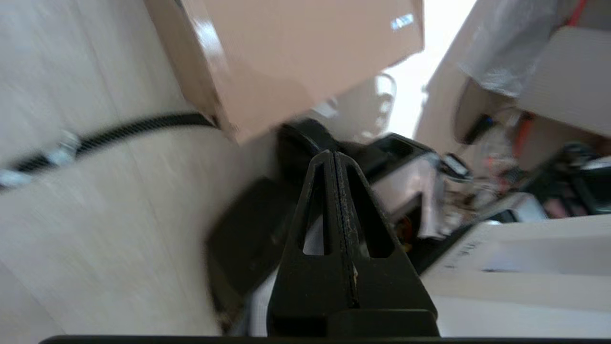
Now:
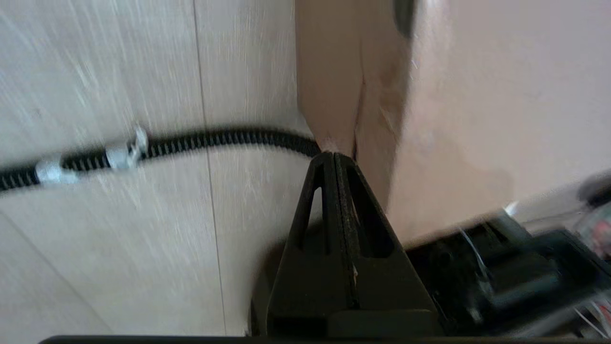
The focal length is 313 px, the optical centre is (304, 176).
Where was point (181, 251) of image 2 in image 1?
[131, 246]
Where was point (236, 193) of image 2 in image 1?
[163, 182]
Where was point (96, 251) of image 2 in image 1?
[54, 256]
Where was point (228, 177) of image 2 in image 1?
[152, 169]
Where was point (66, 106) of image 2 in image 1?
[8, 123]
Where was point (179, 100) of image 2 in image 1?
[95, 108]
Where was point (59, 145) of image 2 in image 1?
[5, 155]
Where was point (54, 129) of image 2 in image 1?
[2, 143]
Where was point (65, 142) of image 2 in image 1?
[9, 151]
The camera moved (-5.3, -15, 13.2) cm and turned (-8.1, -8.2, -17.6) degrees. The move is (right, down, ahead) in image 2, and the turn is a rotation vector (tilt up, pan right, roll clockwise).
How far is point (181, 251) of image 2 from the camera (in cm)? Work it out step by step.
In image 1: (131, 246)
Lens distortion: small
With the camera's turn undone = (131, 246) rotated by (8.1, 8.2, 17.6) degrees = (181, 154)
Parallax in y = 154 - 251 = -97 px
Pixels from centre = 154 - 176 = -22 px
Depth = (focal length · move down - pixels from centre · move ahead) / parallax = (313 · (-15) - (-22) · 13.2) / (-97) = (-4695 - (-290.4)) / (-97) = -4404.6 / (-97) = 45.4 cm
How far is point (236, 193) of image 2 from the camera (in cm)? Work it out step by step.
In image 1: (163, 182)
Lens distortion: small
With the camera's turn undone = (163, 182) rotated by (8.1, 8.2, 17.6) degrees = (223, 104)
Parallax in y = 104 - 193 = -89 px
Pixels from centre = 104 - 176 = -72 px
Depth = (focal length · move down - pixels from centre · move ahead) / parallax = (313 · (-15) - (-72) · 13.2) / (-89) = (-4695 - (-950.4)) / (-89) = -3744.6 / (-89) = 42.1 cm
